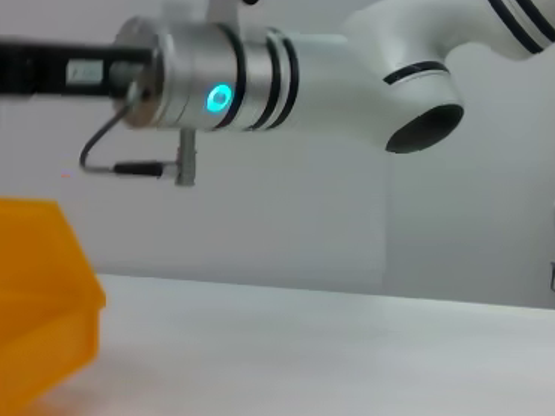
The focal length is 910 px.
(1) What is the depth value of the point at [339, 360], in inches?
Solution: 26 in
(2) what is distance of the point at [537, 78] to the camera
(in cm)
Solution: 245 cm
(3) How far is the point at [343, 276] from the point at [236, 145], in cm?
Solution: 16 cm
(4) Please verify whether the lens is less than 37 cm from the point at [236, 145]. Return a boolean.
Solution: false
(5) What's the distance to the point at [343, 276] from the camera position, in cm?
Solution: 86 cm
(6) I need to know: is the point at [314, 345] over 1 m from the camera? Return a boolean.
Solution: false
